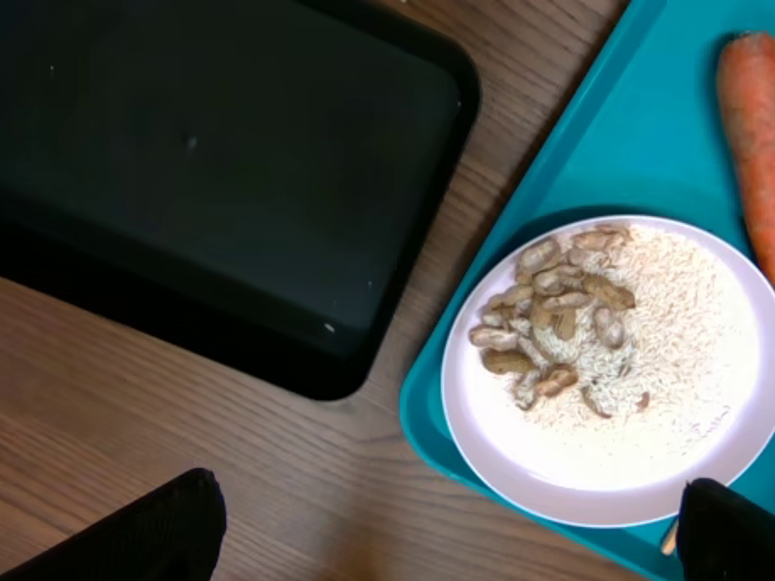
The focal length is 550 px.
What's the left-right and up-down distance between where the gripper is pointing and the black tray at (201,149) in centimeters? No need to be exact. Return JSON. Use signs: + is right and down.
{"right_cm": -13, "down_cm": -2}

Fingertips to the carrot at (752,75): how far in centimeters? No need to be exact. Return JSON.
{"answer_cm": 24}

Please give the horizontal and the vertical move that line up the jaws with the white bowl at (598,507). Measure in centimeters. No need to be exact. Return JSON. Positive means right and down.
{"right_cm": 9, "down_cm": 18}

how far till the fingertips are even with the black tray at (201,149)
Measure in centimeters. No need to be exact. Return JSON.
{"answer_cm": 22}

